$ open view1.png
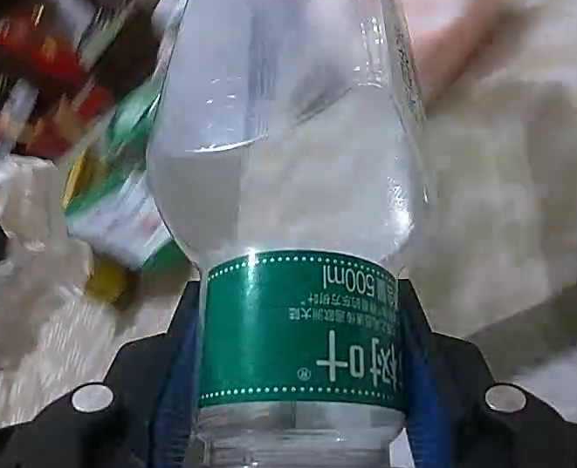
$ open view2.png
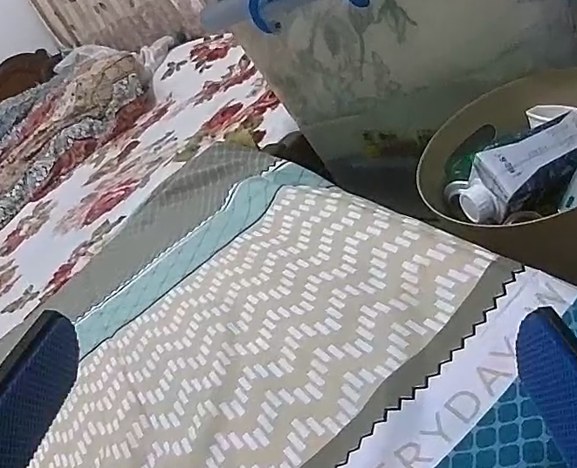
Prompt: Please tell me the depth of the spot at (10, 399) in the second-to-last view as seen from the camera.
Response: About 0.425 m.

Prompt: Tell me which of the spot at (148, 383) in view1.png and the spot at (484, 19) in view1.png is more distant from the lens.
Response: The spot at (484, 19) in view1.png.

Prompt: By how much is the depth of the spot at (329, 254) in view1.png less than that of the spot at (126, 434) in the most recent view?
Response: 0.257 m.

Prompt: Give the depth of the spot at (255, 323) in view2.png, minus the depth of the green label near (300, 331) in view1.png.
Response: 0.305 m.

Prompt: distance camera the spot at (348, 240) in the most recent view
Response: About 0.424 m.

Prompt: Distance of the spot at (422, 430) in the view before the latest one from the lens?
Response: About 0.088 m.

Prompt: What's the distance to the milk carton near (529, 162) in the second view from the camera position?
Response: About 0.384 m.

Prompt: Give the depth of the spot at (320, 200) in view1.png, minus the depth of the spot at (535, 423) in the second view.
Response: -0.115 m.

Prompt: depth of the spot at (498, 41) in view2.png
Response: About 0.474 m.

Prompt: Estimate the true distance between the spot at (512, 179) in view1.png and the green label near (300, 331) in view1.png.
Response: About 0.135 m.

